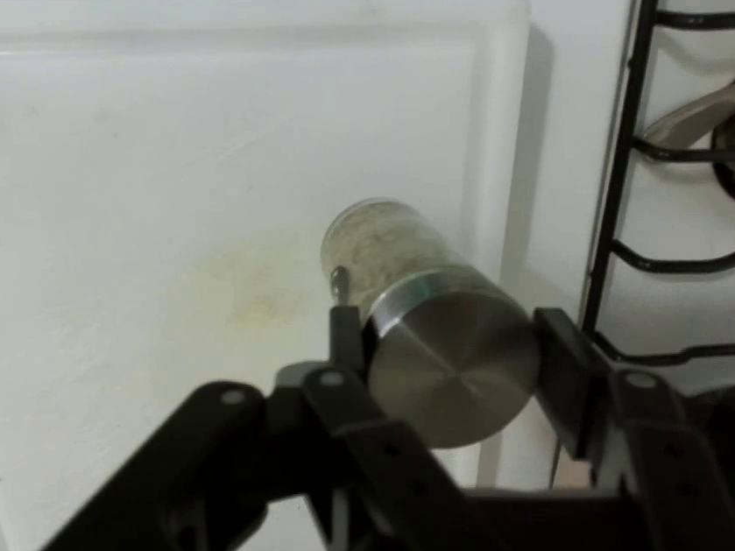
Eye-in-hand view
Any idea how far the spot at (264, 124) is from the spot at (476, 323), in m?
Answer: 0.143
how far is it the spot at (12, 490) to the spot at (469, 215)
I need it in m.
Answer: 0.276
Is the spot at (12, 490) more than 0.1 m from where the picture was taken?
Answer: Yep.
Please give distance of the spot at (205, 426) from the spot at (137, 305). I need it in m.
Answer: 0.197
